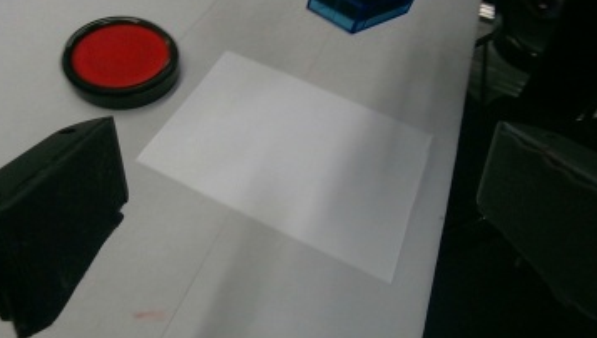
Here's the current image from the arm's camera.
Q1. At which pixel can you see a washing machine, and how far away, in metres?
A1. Not in this picture

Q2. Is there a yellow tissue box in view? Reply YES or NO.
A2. NO

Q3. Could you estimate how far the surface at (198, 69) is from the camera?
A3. 0.233 metres

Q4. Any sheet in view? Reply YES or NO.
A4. YES

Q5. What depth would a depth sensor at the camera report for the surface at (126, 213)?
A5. 0.175 metres

